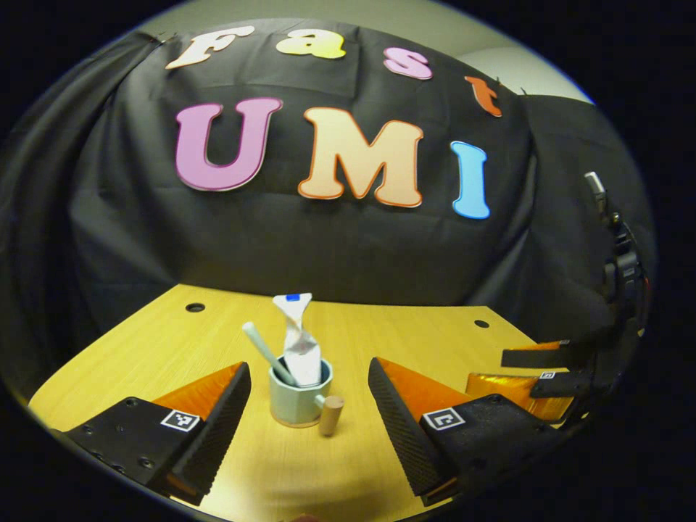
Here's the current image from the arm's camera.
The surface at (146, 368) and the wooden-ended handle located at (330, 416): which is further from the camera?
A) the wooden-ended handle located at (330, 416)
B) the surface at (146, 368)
B
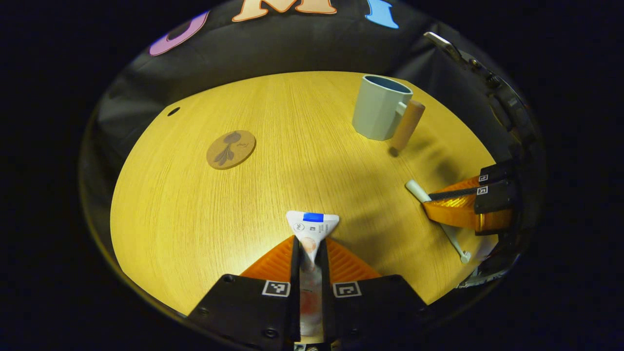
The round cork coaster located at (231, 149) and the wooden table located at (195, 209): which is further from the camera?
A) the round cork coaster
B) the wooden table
A
